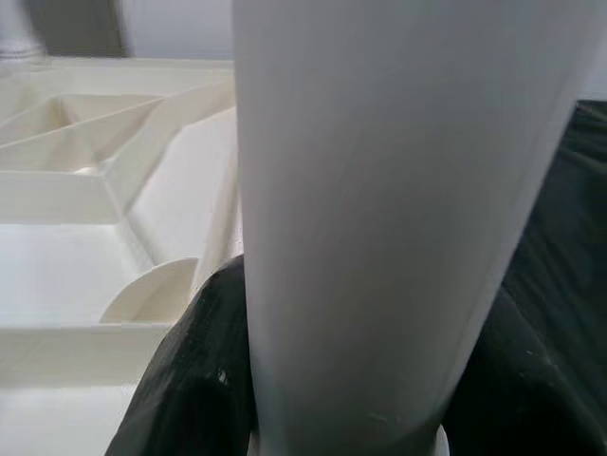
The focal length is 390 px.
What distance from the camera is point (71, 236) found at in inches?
8.50

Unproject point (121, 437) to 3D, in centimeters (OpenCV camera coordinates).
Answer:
(-2.5, 3.0, 5.4)

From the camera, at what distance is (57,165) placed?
0.881 ft

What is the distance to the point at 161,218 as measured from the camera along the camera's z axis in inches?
8.92

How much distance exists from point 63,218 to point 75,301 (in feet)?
0.243

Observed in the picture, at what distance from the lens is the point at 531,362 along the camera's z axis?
0.054 m

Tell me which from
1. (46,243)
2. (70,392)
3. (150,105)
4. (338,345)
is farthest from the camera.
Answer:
(150,105)

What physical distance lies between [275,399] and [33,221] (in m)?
0.225

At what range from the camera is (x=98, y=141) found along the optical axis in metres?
0.290

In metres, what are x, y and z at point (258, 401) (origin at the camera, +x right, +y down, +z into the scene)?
(-0.007, 0.029, 0.063)

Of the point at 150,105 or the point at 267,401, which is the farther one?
the point at 150,105

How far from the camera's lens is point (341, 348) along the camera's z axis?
53 millimetres

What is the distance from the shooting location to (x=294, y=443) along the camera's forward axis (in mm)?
62

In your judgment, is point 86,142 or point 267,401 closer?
point 267,401

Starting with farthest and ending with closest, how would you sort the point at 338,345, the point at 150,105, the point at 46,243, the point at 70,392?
the point at 150,105 > the point at 46,243 > the point at 70,392 > the point at 338,345

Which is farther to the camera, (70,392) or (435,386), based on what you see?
(70,392)

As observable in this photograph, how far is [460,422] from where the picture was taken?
0.060 meters

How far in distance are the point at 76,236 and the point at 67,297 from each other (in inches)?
2.10

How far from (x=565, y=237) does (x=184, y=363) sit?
0.228 meters

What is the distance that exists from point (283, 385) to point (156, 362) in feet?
0.064

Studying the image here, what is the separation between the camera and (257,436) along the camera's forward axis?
6.5 centimetres

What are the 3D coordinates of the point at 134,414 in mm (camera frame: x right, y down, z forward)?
(-24, 28, 55)
